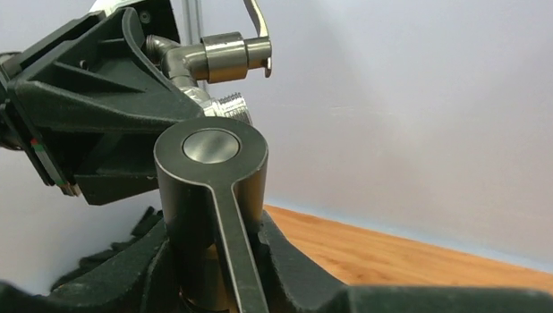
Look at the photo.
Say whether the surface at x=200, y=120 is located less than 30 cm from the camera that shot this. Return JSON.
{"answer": true}
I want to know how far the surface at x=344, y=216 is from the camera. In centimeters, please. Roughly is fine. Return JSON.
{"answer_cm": 83}
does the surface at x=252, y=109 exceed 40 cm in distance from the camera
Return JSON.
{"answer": true}
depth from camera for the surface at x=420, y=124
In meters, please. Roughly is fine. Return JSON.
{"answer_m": 0.70}
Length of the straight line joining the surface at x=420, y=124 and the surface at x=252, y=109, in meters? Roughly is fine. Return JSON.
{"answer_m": 0.35}
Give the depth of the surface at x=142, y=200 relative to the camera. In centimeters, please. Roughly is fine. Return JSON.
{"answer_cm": 80}
